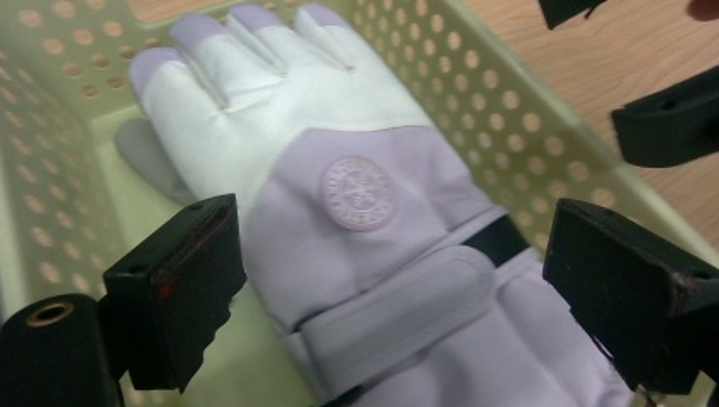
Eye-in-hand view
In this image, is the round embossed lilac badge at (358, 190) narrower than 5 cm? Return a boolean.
true
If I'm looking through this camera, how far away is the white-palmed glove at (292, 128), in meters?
0.145 m
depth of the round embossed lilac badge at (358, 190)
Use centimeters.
13.9 cm
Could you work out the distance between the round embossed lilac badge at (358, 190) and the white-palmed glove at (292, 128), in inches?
1.4 in
